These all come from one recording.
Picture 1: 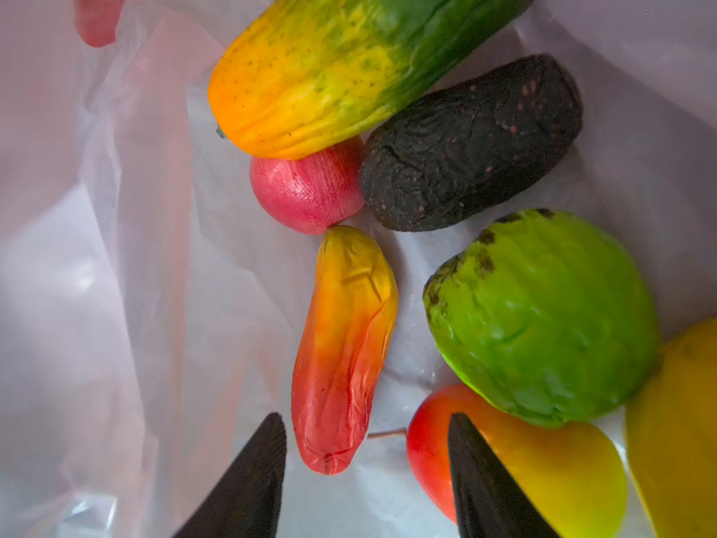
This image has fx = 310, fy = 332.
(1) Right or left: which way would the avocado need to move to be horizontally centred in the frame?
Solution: left
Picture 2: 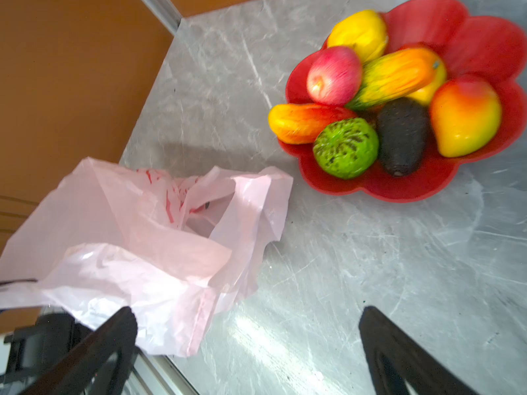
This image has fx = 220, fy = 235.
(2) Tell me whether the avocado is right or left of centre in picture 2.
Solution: right
